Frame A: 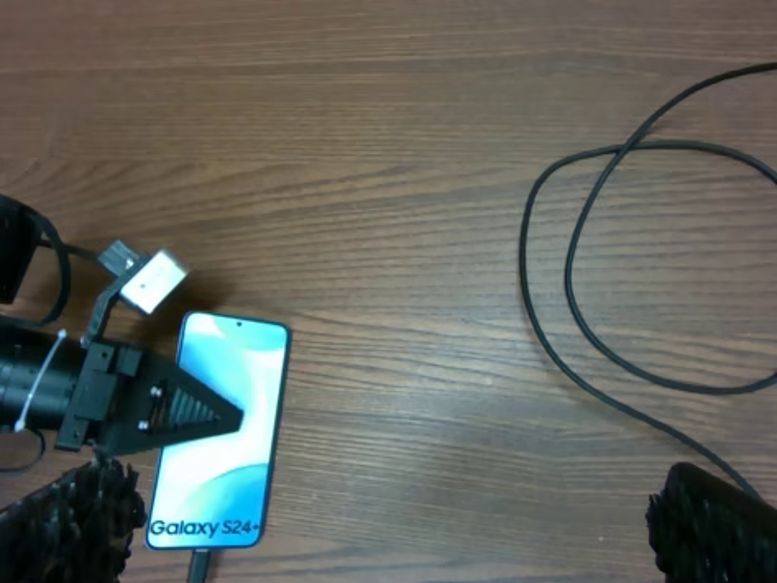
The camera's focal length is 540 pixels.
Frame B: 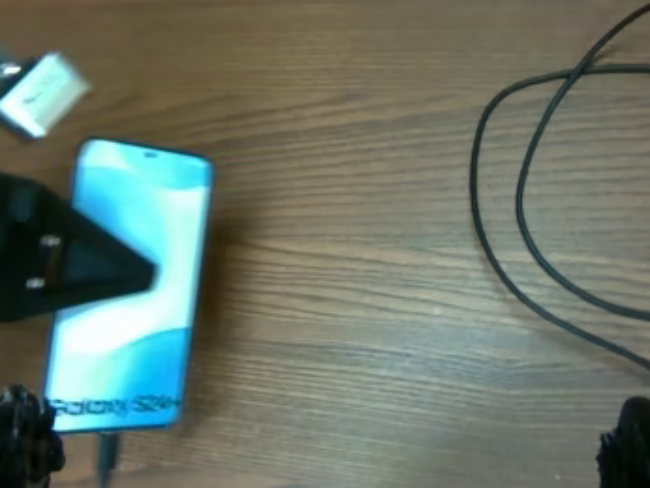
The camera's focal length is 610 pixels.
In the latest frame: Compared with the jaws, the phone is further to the left in the image.
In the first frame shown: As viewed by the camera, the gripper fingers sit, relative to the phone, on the right.
